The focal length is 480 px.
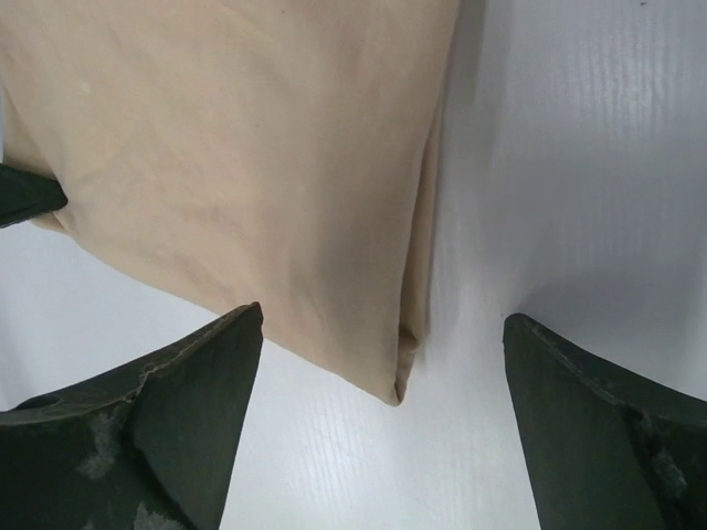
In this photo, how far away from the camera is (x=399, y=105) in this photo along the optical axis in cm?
13.3

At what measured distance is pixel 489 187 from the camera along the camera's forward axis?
136mm

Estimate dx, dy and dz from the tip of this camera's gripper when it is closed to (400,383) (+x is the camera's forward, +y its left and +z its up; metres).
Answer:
(0.025, -0.009, -0.026)

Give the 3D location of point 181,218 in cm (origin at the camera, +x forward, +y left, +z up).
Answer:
(21.3, 7.4, 2.0)

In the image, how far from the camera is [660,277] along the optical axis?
11.7 centimetres

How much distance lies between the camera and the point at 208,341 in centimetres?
11.2

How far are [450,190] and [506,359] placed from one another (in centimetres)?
5.4

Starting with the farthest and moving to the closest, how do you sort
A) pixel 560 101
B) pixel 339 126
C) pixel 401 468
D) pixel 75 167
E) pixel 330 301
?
1. pixel 75 167
2. pixel 401 468
3. pixel 330 301
4. pixel 339 126
5. pixel 560 101

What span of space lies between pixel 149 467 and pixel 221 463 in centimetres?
3.7

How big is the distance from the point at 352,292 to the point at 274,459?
0.439ft

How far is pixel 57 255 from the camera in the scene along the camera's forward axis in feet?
1.042

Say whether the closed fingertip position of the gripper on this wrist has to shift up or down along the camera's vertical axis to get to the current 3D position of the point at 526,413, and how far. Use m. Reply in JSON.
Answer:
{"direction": "down", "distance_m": 0.021}

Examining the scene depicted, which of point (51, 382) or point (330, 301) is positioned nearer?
point (330, 301)

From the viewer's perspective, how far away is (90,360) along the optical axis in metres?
0.345

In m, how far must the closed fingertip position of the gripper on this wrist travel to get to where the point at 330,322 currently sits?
0.033

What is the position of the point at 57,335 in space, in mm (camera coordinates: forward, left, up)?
(364, 215, -51)

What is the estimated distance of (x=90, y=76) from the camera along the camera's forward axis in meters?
0.216

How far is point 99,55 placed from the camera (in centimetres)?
20.9

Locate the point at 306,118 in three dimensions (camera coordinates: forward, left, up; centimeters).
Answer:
(15.5, 1.5, 4.7)

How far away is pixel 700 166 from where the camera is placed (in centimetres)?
10.4

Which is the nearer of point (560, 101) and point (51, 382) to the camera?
point (560, 101)

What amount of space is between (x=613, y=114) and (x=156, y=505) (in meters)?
0.128

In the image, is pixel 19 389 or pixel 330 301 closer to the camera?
pixel 330 301

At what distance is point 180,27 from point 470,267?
0.445 ft

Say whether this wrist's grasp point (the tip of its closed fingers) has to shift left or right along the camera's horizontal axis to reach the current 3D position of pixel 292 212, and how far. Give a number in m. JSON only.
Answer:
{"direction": "left", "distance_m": 0.030}

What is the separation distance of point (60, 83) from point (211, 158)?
99 mm

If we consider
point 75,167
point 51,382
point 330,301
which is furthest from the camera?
point 51,382
